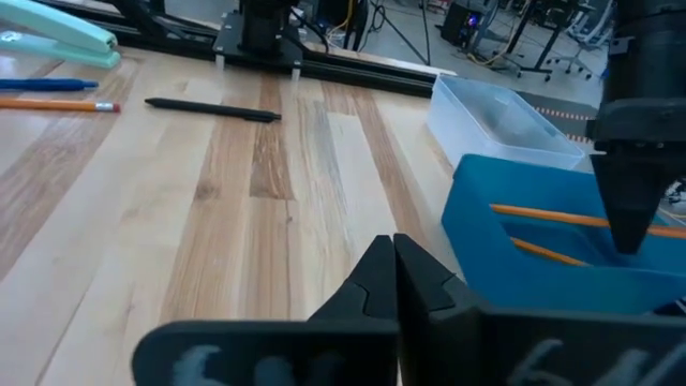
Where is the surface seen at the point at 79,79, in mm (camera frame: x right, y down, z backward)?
(-284, -123, -365)

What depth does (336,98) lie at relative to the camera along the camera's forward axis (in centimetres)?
50.9

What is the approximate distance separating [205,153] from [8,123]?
0.165m

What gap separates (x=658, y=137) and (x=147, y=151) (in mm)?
380

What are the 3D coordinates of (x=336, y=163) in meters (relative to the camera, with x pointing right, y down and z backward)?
(-0.013, -0.035, -0.378)

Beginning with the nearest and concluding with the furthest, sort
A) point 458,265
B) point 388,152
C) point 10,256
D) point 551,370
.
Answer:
point 551,370 < point 10,256 < point 458,265 < point 388,152

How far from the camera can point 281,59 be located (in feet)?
1.660

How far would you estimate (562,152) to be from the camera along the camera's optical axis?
1.358ft

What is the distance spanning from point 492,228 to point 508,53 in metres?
4.709

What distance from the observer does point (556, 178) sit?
1.150 feet

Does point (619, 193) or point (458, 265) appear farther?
point (458, 265)

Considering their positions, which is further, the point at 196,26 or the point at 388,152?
the point at 196,26

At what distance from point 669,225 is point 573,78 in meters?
5.317

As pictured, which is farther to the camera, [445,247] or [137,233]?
[445,247]

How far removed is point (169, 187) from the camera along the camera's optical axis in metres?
0.290

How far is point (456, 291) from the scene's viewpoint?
0.224 ft

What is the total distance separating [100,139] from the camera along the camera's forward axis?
31.4cm

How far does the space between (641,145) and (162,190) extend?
35.1 centimetres

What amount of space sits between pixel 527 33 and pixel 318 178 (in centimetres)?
512.9

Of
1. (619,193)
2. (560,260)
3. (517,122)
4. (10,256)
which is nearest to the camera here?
(10,256)

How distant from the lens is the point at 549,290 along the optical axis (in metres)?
0.237

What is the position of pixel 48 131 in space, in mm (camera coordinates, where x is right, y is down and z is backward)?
(-267, -58, -307)

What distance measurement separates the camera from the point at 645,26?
8.94 inches
